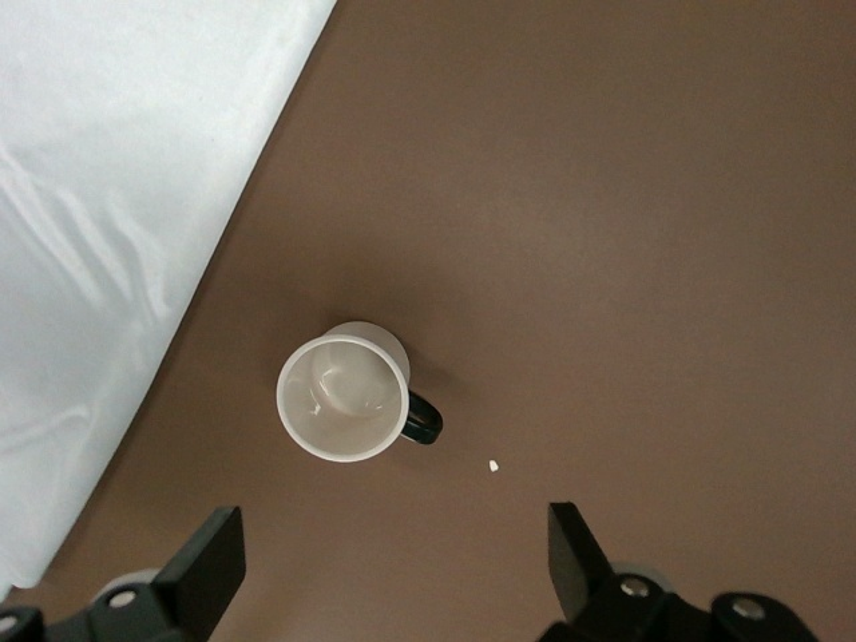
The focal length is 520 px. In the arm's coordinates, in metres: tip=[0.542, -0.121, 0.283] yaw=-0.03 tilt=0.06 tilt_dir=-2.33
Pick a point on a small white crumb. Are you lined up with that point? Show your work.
Small white crumb: pixel (494, 466)
Going straight down, the gripper lands at: (427, 339)
Gap right in the picture: about 0.059 m
Gap up in the picture: about -0.117 m
Picture right, in the arm's axes = (cos(yaw), sin(yaw)) = (cos(-0.03), sin(-0.03)) = (1.000, -0.030)
Picture up, in the arm's axes = (-sin(yaw), cos(yaw)) = (0.030, 1.000)
Move = gap right * picture right + gap up * picture up = 0.059 * (1.000, -0.030) + (-0.117) * (0.030, 1.000) = (0.055, -0.119) m
New position = tip + move = (0.542, -0.121) + (0.055, -0.119) = (0.597, -0.240) m
Distance to move = sqrt(0.055^2 + (-0.119)^2) = 0.131 m
Lined up (within 0.02 m)? 0.131 >= 0.02, so no
